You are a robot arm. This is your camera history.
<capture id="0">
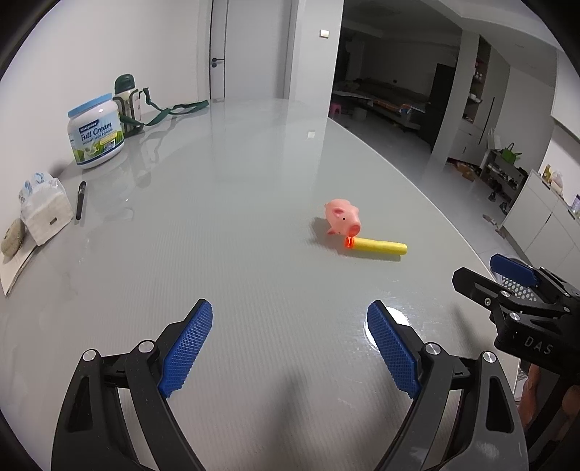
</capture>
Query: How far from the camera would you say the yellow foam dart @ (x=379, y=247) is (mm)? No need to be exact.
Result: 216 mm.
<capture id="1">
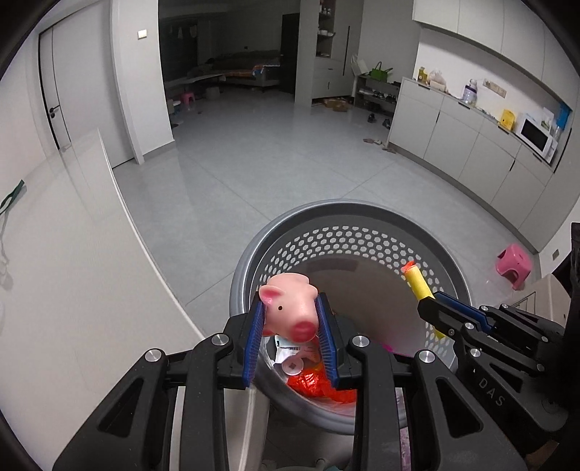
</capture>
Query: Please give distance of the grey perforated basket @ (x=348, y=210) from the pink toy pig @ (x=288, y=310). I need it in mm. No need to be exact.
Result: 208 mm.
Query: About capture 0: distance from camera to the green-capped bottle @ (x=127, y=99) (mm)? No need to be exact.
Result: 395 mm.
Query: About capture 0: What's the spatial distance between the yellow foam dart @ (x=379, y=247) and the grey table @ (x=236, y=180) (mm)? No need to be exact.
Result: 212 mm.
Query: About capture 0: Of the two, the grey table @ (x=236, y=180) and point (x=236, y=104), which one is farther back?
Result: Point (x=236, y=104).
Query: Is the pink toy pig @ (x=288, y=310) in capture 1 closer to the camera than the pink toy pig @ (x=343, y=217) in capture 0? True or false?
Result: True.
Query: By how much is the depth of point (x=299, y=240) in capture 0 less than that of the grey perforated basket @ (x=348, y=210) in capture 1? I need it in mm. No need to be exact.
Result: 51 mm.
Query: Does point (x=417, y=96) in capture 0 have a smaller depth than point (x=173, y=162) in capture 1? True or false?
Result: False.
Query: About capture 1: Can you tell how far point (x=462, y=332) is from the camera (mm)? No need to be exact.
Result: 96 mm.
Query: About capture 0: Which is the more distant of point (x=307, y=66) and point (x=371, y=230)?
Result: Point (x=307, y=66).
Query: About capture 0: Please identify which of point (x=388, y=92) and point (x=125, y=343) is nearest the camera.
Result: Point (x=125, y=343).
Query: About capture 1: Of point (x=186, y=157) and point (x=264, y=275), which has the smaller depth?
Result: Point (x=264, y=275).
